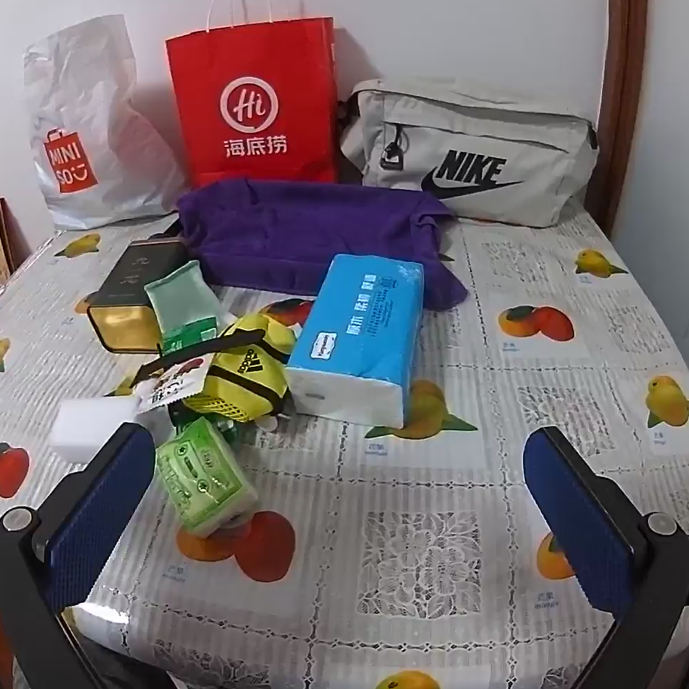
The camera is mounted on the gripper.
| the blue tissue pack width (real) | 3 inches |
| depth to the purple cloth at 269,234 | 22 inches |
